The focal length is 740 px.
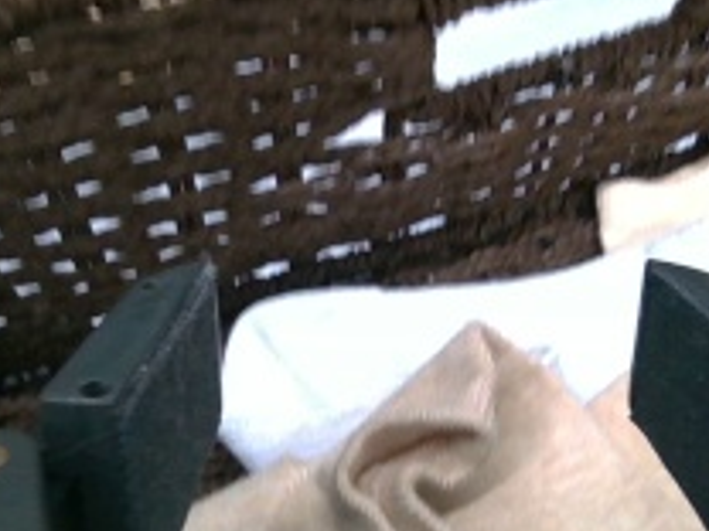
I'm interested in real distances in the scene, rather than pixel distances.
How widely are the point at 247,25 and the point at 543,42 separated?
0.081 meters

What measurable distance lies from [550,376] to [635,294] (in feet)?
0.219

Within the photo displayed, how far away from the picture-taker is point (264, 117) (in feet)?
0.582

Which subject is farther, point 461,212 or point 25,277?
point 461,212

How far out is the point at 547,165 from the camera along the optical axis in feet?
0.742

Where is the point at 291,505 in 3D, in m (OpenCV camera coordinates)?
(-0.012, 0.046, 0.142)

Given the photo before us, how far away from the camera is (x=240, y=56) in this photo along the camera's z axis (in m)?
0.164

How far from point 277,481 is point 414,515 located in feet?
0.108

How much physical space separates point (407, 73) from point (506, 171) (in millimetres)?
54

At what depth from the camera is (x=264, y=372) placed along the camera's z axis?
0.193 metres

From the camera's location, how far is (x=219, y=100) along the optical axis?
0.170m

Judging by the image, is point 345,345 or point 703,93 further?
point 703,93

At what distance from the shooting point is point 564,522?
13.3 centimetres

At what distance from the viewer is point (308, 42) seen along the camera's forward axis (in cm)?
16.7

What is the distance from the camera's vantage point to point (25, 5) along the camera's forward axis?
0.452 ft

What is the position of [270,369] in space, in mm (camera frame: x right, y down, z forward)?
(-22, 27, 194)

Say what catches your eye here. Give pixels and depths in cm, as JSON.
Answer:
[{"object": "beige cloth", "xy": [482, 529], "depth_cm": 13.2}, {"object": "white cloth", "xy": [380, 352], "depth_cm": 20.4}]

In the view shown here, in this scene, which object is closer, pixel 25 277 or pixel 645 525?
pixel 645 525
